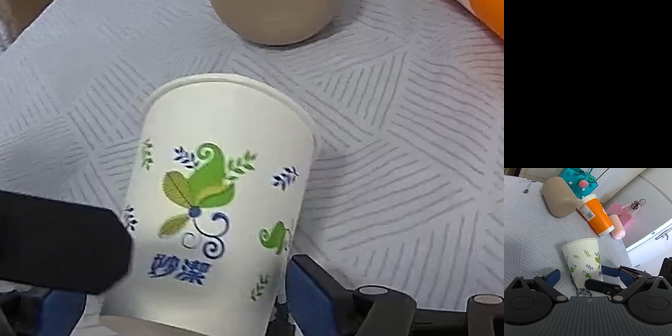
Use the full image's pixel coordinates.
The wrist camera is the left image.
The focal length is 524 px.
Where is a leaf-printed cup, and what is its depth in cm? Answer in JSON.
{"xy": [219, 214], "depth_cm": 13.4}
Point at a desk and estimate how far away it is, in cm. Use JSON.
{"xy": [494, 222], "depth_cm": 16.4}
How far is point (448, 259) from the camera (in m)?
0.163
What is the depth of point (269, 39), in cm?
27.9
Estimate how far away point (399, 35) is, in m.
0.255
